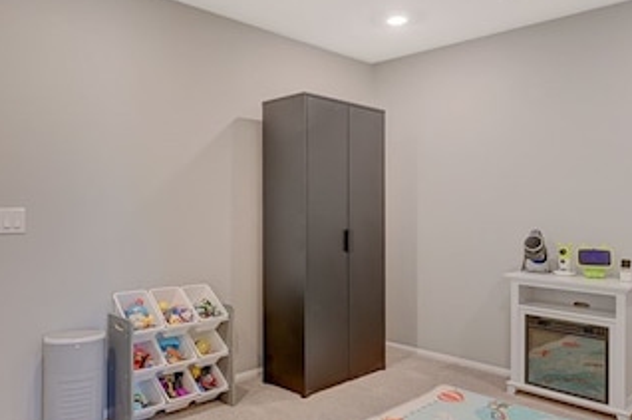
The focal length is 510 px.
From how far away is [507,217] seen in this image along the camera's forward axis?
4005 mm

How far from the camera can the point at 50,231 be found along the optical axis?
2.71 m

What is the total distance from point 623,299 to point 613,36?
172cm

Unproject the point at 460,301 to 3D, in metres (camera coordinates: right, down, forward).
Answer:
(1.13, 0.73, 4.23)

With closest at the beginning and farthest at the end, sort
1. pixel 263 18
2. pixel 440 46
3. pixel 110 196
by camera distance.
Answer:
pixel 110 196
pixel 263 18
pixel 440 46

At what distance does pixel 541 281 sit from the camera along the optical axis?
3.49 metres

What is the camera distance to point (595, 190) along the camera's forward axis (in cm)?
363

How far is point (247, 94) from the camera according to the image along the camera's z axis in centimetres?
376

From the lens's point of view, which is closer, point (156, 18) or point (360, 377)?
point (156, 18)

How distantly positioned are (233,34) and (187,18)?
0.40m

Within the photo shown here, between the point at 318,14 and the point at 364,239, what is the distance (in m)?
1.66

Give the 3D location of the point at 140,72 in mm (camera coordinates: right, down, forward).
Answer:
(-1112, -859, 3098)

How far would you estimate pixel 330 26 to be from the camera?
12.6ft

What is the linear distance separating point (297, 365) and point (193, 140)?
1.66 meters

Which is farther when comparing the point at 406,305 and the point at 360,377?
the point at 406,305

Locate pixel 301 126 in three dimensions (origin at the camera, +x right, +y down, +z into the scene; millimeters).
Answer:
(-119, -566, 3439)

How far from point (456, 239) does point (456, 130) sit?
89 centimetres

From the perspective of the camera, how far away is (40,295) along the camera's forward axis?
8.75ft

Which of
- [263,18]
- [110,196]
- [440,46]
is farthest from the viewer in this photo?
[440,46]

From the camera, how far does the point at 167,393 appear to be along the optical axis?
2992 millimetres

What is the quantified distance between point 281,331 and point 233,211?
91cm

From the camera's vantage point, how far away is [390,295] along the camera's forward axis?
15.4 feet

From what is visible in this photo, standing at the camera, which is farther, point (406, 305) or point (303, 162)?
point (406, 305)
